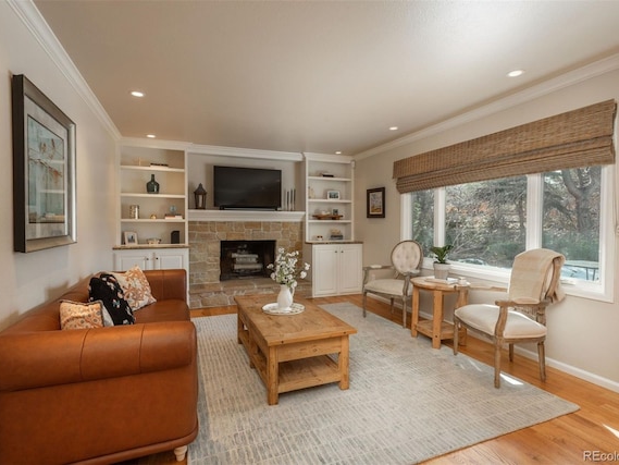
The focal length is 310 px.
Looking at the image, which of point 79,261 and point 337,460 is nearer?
point 337,460

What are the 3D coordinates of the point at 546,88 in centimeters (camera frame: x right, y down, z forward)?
(202, -123, 270)

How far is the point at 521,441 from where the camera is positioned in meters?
1.78

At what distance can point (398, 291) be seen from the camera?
12.4ft

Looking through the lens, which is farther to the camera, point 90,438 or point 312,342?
point 312,342

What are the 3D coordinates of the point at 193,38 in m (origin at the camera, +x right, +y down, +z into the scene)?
(-0.76, -1.26, 2.04)

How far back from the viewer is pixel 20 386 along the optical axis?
4.17ft

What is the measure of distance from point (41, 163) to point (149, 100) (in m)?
1.47

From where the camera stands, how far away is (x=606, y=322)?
7.87ft

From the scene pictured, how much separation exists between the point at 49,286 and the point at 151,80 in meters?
1.77

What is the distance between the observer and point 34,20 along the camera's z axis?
1.77m

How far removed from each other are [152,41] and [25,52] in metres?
0.69

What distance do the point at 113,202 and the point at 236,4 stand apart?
342 centimetres

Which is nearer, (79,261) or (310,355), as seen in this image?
(310,355)

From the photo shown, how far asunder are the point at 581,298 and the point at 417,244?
182cm

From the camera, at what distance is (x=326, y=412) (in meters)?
2.03

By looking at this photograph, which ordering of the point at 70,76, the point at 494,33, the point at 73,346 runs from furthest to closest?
the point at 70,76, the point at 494,33, the point at 73,346

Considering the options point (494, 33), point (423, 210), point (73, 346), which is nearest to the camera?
point (73, 346)

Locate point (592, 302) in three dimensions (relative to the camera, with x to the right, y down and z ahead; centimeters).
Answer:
(221, 54, 248)

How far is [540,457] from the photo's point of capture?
5.46 feet

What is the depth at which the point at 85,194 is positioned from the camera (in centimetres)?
284

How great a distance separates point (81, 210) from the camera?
2702mm

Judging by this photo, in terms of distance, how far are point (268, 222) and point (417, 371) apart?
3.53 meters
